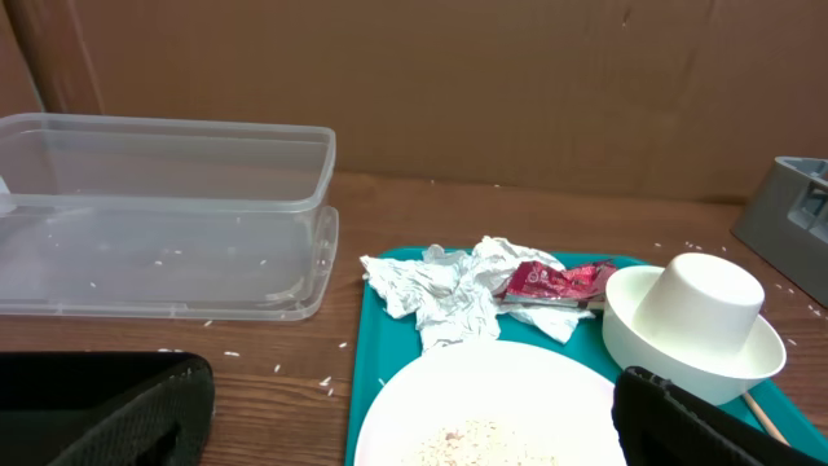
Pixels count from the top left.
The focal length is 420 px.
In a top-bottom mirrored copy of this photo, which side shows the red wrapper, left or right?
right
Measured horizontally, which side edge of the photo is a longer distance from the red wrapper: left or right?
left
